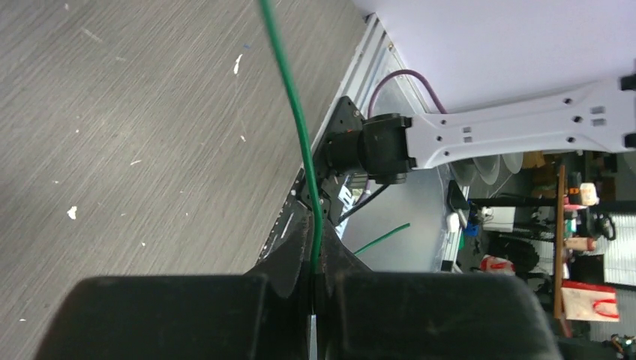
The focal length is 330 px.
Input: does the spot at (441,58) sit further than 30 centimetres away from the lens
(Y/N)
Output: Y
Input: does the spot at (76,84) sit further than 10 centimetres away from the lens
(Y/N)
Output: Y
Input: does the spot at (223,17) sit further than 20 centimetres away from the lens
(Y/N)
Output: Y
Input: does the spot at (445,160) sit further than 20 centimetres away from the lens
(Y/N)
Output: Y
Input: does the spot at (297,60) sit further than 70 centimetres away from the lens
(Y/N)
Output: N
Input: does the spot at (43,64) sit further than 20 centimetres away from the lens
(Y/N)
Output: Y
